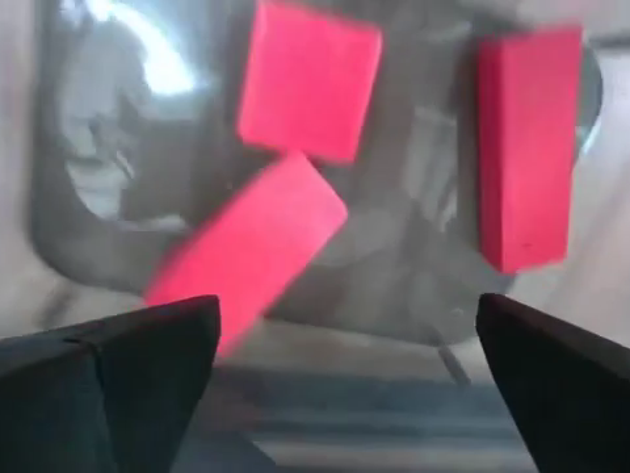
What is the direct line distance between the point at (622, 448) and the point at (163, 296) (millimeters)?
About 107 mm, straight-line.
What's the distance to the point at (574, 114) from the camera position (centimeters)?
Around 12.6 cm.
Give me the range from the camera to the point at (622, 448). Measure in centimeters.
About 6.4 cm from the camera.
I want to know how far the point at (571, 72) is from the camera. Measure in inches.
It's about 4.7 in away.
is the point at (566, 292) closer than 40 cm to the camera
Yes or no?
yes
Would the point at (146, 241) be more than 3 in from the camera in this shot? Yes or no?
yes
